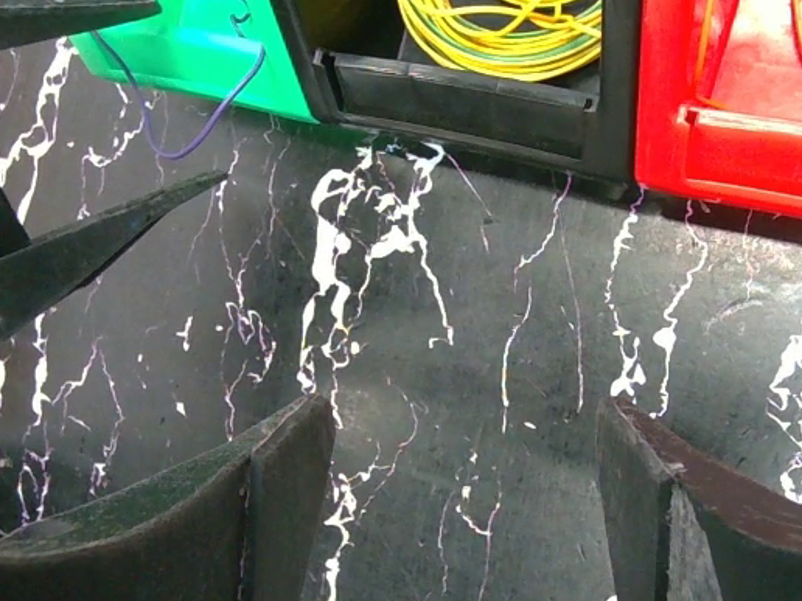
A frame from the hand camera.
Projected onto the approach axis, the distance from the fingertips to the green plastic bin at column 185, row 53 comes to 6 in.
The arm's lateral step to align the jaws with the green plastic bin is 4 in to the left.
